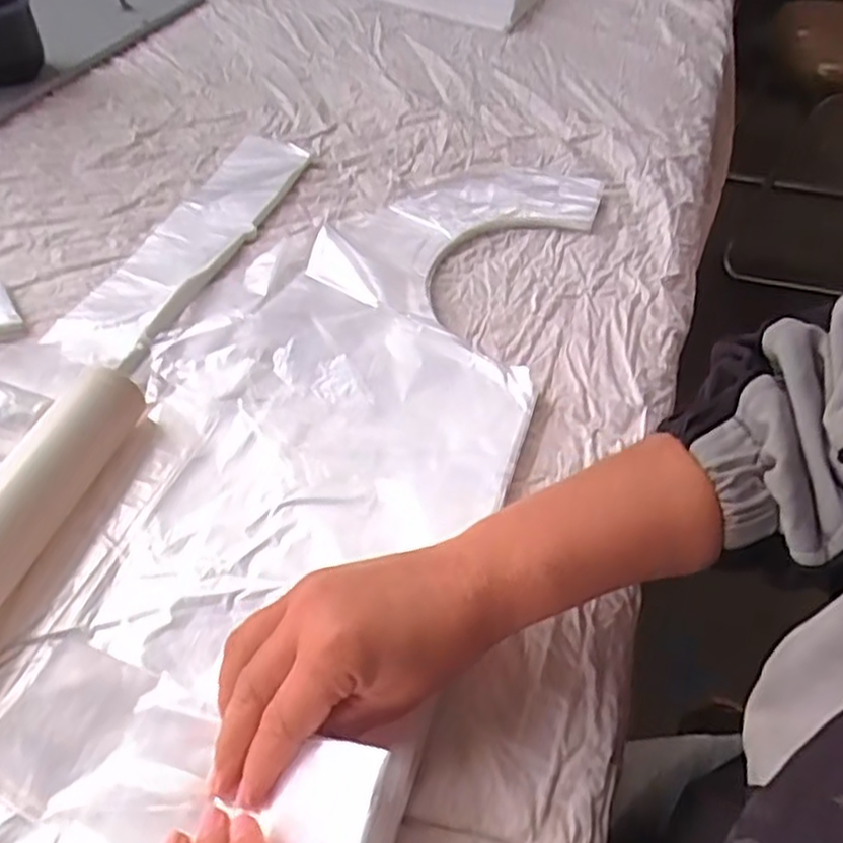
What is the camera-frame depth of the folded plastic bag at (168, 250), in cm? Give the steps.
Opposite edges: (79, 363), (297, 145)
True size across the line of sight ≈ 23.0 cm
Apparent size = √((297 − 79)² + (363 − 145)²) = 308 px
Focal length ≈ 730 px
Distance = focal length × true size / apparent size = 730 × 23.0 / 308 = 54.5 cm
